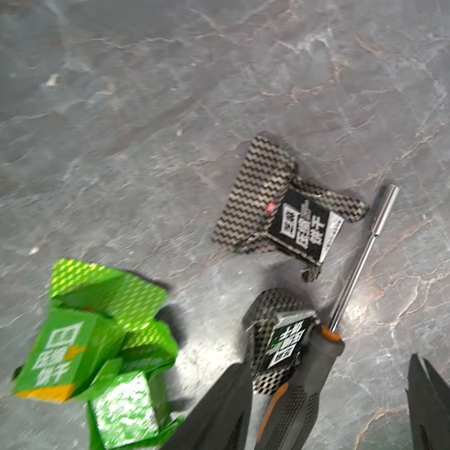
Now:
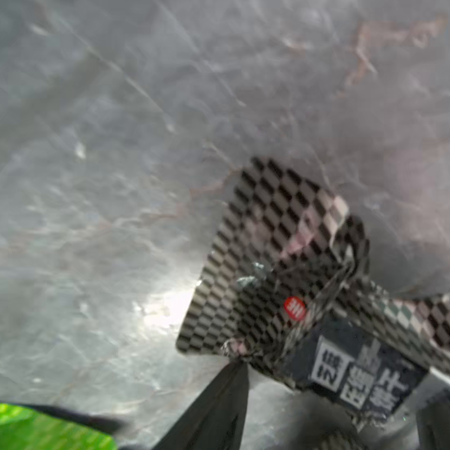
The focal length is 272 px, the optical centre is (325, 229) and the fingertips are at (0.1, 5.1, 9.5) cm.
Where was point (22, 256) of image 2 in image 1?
[142, 179]
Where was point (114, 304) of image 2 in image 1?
[180, 206]
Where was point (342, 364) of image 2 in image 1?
[295, 217]
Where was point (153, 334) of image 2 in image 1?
[197, 226]
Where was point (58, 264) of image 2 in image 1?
[158, 184]
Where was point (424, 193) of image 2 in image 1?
[325, 153]
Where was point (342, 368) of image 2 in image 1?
[295, 220]
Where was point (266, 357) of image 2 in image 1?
[255, 238]
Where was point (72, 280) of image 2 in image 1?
[162, 192]
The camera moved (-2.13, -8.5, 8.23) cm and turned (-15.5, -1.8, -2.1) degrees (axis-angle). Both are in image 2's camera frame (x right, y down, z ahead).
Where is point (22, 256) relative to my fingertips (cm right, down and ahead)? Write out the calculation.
Same point in image 1: (142, 179)
Lens distortion: small
Corrected for the turn = (142, 179) rotated by (15.5, 1.8, 2.1) degrees = (141, 92)
Disparity in y = 92 - 256 = -164 px
Pixels from centre = 92 - 229 = -137 px
Depth = (focal length * move down - pixels from centre * move ahead) / disparity = (272 * (-8.5) - (-137) * 8.23) / (-164) = (-2312 - (-1127.51)) / (-164) = -1184.49 / (-164) = 7.2 cm
Right of the camera = (x - centre x) * depth / focal length = (22 - 325) * 7.2 / 272 = -8.0 cm
Down from the camera = (y - centre y) * depth / focal length = (256 - 229) * 7.2 / 272 = 0.7 cm
From the fingertips = (right, down, depth) - fingertips = (-8.0, 0.7, 7.2) - (0.1, 5.1, 9.5) = (-8.1, -4.4, -2.3) cm
Would closing now pinch that exact spot? no
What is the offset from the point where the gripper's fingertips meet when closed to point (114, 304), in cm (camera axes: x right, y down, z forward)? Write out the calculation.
Same point in image 1: (180, 206)
Lens distortion: small
Corrected for the turn = (180, 206) rotated by (15.5, 1.8, 2.1) degrees = (184, 124)
Disparity in y = 124 - 304 = -180 px
Pixels from centre = 124 - 229 = -105 px
Depth = (focal length * move down - pixels from centre * move ahead) / disparity = (272 * (-8.5) - (-105) * 8.23) / (-180) = (-2312 - (-864.15)) / (-180) = -1447.85 / (-180) = 8.0 cm
Right of the camera = (x - centre x) * depth / focal length = (114 - 325) * 8.0 / 272 = -6.2 cm
Down from the camera = (y - centre y) * depth / focal length = (304 - 229) * 8.0 / 272 = 2.2 cm
From the fingertips = (right, down, depth) - fingertips = (-6.2, 2.2, 8.0) - (0.1, 5.1, 9.5) = (-6.3, -2.9, -1.5) cm
Would closing now pinch that exact spot? no
